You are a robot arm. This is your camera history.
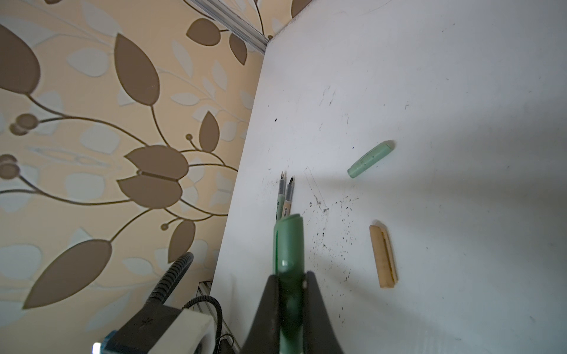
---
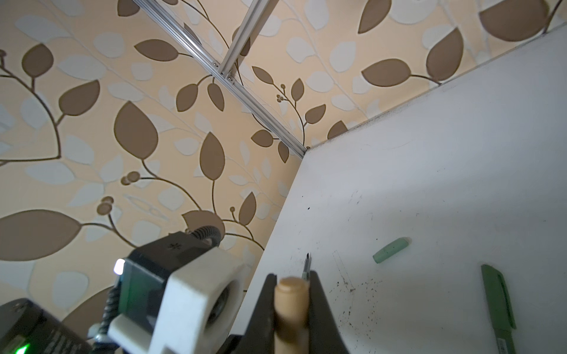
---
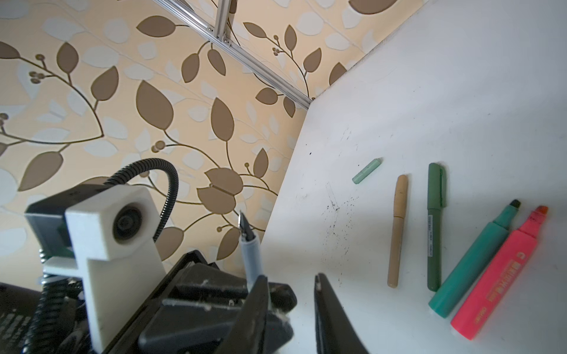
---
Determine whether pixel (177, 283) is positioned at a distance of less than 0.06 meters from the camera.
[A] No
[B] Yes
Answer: A
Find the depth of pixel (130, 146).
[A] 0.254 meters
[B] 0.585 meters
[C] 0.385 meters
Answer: B
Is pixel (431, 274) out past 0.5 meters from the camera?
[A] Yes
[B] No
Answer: B
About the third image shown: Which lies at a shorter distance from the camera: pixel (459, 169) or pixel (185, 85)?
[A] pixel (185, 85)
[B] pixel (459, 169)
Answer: B
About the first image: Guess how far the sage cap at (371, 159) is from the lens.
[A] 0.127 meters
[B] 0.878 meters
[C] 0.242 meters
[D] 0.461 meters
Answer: C
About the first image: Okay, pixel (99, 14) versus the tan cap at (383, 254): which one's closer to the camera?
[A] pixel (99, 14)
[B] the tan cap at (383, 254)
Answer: B
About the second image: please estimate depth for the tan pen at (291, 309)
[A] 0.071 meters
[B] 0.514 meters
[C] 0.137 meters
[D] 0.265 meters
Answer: A
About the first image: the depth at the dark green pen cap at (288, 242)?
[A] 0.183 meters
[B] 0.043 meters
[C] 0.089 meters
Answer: C
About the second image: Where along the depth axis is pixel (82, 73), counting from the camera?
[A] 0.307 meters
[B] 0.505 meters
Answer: B
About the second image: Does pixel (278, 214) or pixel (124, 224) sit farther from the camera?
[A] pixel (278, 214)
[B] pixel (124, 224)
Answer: A
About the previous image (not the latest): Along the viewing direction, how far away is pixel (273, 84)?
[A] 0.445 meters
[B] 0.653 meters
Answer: B
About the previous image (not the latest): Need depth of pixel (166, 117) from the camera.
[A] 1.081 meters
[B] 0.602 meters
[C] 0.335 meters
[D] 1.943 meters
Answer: B
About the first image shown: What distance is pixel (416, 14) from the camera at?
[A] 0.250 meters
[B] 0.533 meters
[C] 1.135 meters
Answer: A
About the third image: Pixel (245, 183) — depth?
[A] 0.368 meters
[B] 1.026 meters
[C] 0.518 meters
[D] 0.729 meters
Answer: D
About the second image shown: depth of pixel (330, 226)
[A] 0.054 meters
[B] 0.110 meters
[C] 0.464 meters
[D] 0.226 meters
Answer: C
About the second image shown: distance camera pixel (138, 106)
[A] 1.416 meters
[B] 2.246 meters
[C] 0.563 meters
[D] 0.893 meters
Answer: C
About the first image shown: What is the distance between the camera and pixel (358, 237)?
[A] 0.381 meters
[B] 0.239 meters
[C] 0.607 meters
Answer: B
